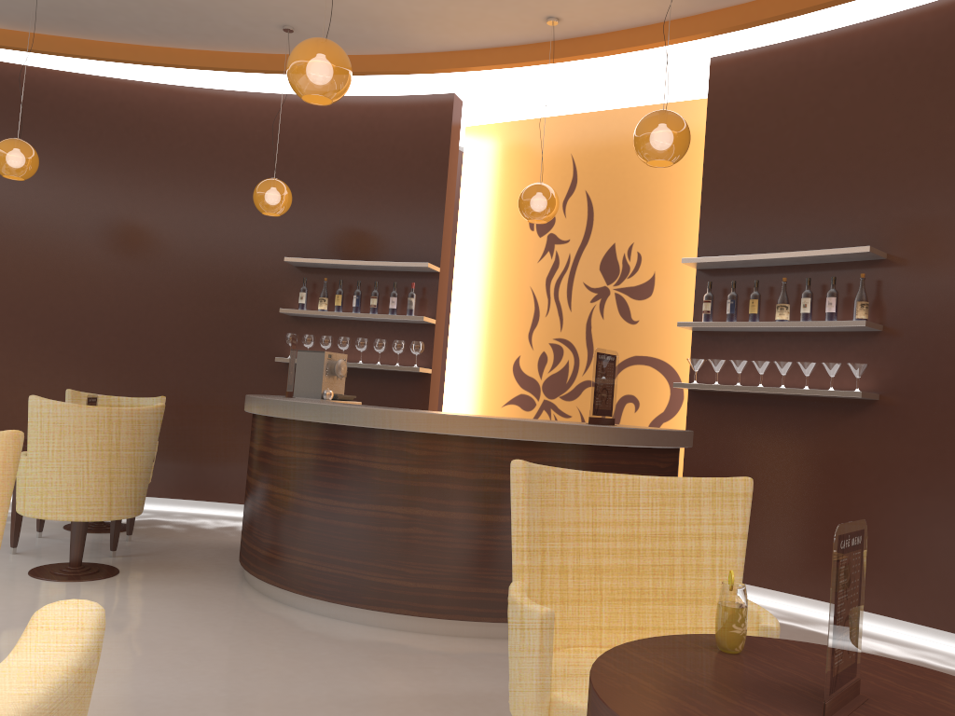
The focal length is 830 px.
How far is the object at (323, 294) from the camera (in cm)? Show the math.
Opposite edges: (325, 278), (322, 310)
Physical size: about 28.8 cm
Apparent size = sqrt((325 - 322)^2 + (310 - 278)^2) = 32 px
Distance from the camera = focal length * physical size / apparent size = 830 * 28.8 / 32 = 747.0 cm
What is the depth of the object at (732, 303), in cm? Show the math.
Opposite edges: (733, 280), (731, 322)
Physical size: about 28.4 cm
Apparent size = sqrt((733 - 731)^2 + (322 - 280)^2) = 42 px
Distance from the camera = focal length * physical size / apparent size = 830 * 28.4 / 42 = 561.2 cm
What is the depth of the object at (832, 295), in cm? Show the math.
Opposite edges: (833, 276), (832, 320)
Physical size: about 27.9 cm
Apparent size = sqrt((833 - 832)^2 + (320 - 276)^2) = 44 px
Distance from the camera = focal length * physical size / apparent size = 830 * 27.9 / 44 = 526.3 cm
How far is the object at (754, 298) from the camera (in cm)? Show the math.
Opposite edges: (755, 279), (754, 321)
Physical size: about 28.0 cm
Apparent size = sqrt((755 - 754)^2 + (321 - 279)^2) = 42 px
Distance from the camera = focal length * physical size / apparent size = 830 * 28.0 / 42 = 553.3 cm
